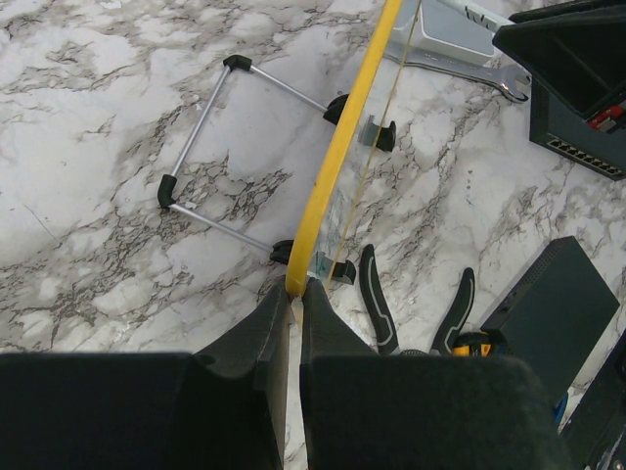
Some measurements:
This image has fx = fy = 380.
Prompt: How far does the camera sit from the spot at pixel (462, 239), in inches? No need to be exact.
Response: Approx. 16 inches

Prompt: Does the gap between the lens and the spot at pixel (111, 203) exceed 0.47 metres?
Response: No

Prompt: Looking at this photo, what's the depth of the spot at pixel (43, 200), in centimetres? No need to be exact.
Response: Approx. 27 centimetres

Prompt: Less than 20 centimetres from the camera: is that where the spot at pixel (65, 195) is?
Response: No

